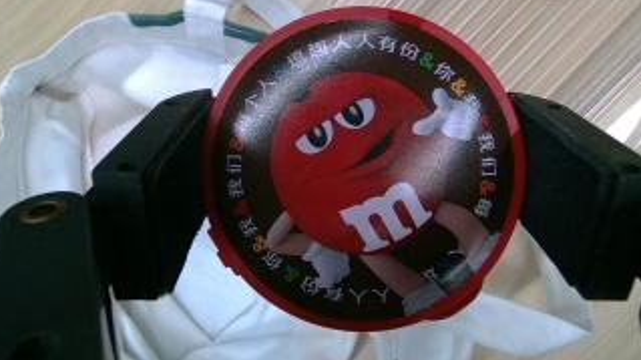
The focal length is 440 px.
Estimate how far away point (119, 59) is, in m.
0.28
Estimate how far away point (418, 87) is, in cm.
8.8
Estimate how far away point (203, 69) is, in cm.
27.8
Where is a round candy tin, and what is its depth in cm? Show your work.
Location: (366, 155)
Edges: (364, 9), (364, 328)
Size in pixels = 328 - 9 = 319 px
Actual size: about 6.4 cm
Distance = focal length * actual size / size in pixels = 440 * 6.4 / 319 = 8.8 cm
